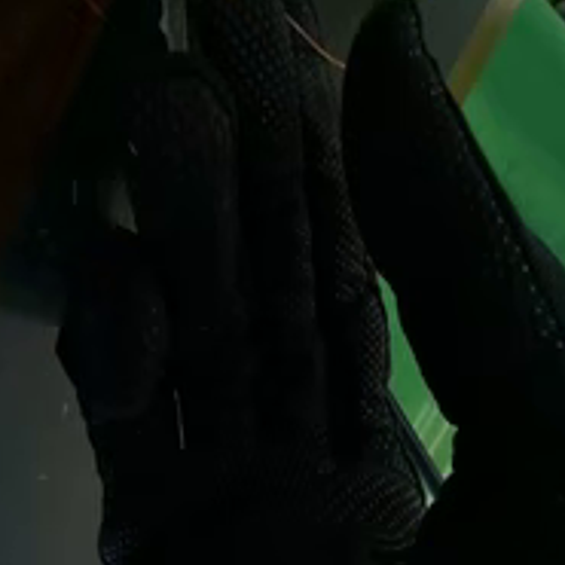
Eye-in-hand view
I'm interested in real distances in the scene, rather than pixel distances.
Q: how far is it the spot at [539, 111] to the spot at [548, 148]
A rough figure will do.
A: 0.07 m
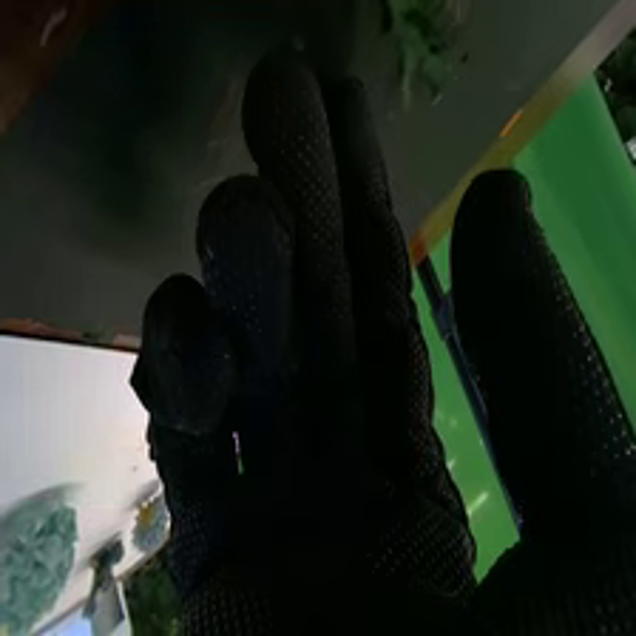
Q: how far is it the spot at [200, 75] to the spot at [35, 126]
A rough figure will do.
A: 0.04 m
